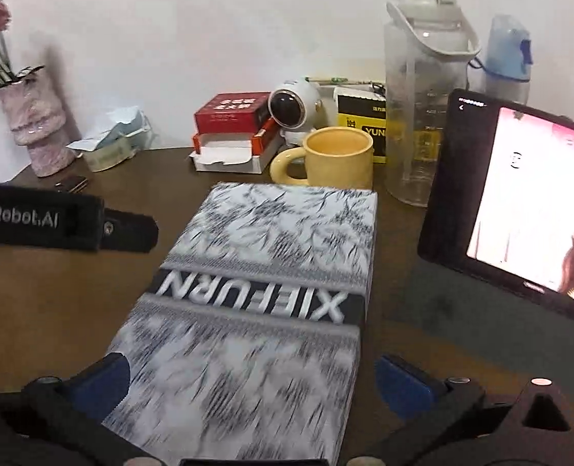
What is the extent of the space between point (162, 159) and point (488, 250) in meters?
0.565

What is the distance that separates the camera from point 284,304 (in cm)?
24.3

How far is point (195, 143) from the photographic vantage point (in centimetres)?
58.5

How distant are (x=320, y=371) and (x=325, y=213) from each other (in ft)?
0.484

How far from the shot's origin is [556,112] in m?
0.494

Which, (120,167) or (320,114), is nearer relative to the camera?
(320,114)

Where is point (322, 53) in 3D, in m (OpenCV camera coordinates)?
(0.060, -0.285, 0.557)

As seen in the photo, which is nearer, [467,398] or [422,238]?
[467,398]

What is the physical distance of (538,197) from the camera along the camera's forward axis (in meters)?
0.320

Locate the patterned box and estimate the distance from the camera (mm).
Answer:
(259, 306), 243 mm

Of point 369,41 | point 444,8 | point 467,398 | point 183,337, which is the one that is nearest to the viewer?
point 467,398

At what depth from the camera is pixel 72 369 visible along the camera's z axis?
1.076 feet

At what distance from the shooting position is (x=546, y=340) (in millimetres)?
301

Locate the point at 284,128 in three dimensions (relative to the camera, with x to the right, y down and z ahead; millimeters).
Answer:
(-2, -172, 610)

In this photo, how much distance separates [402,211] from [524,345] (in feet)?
0.768

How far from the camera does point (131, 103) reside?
685mm

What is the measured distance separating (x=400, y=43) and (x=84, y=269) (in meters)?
0.483

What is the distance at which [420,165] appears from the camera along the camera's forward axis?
45.0cm
